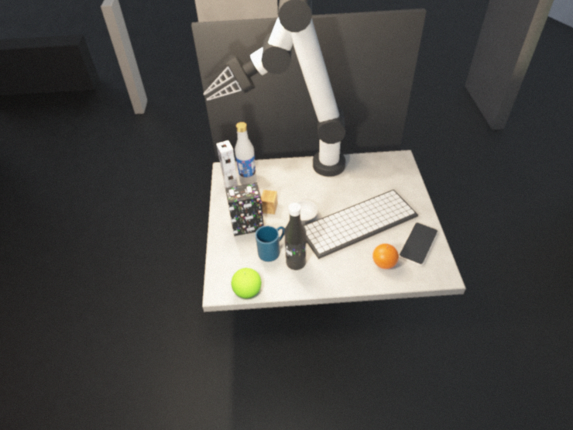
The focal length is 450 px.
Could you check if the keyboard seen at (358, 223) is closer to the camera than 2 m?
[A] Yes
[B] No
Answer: [A]
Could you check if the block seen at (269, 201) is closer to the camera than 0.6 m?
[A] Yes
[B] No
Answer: [B]
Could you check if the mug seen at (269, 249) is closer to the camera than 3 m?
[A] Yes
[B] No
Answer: [A]
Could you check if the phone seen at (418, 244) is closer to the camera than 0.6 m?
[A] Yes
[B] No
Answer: [B]
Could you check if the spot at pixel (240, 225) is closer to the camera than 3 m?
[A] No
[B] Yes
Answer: [B]
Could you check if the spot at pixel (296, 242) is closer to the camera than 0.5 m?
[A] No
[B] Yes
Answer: [A]
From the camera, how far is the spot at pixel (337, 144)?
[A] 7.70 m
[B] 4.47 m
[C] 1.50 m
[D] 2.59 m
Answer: [C]
